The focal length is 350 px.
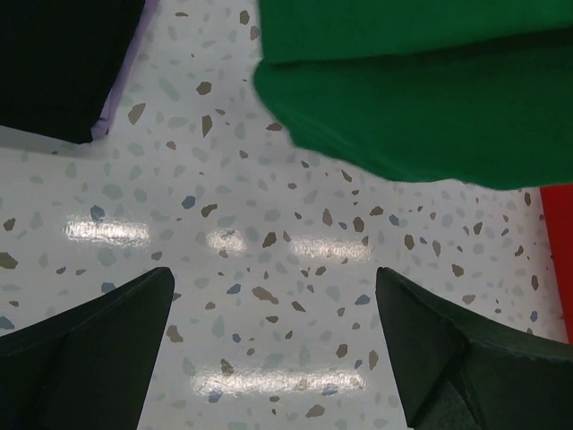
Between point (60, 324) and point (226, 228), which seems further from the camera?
point (226, 228)

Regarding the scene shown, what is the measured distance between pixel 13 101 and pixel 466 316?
354 mm

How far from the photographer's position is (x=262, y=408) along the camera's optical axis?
351mm

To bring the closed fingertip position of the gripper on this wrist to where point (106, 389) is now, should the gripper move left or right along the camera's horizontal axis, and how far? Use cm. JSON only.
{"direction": "left", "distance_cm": 4.3}

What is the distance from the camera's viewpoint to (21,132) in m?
0.337

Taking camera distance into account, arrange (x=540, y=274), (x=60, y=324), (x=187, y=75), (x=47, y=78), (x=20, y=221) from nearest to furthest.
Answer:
1. (x=60, y=324)
2. (x=47, y=78)
3. (x=20, y=221)
4. (x=187, y=75)
5. (x=540, y=274)

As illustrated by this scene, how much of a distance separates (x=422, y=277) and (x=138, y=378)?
0.380 meters

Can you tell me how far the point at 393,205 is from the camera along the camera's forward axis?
437 mm

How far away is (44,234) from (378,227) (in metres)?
0.354

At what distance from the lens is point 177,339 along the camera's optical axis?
0.341 meters

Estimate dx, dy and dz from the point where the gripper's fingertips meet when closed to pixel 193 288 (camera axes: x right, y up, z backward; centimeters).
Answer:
(-9.2, -4.7, -20.6)

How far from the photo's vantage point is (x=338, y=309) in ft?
1.288

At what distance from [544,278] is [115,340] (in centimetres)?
55.9

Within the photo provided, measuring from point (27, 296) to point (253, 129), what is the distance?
0.278 metres

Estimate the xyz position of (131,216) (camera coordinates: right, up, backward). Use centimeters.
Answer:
(-16.3, 0.2, -35.1)

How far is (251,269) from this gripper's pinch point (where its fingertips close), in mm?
231

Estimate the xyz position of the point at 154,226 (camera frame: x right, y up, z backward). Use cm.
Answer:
(-14.1, -0.8, -35.5)

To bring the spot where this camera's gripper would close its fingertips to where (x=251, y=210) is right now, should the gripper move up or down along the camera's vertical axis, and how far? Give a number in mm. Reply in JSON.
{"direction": "up", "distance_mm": 33}

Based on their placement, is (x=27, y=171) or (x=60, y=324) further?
(x=27, y=171)

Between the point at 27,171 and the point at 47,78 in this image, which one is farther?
the point at 27,171

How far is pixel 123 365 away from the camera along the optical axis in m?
0.104

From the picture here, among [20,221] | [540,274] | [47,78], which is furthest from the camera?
[540,274]

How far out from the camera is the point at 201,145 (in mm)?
384

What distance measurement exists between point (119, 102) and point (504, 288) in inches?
20.56

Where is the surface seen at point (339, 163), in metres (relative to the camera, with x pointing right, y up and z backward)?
(0.058, 0.066, -0.427)

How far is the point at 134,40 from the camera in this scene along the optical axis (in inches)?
15.12

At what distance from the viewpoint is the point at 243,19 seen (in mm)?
427
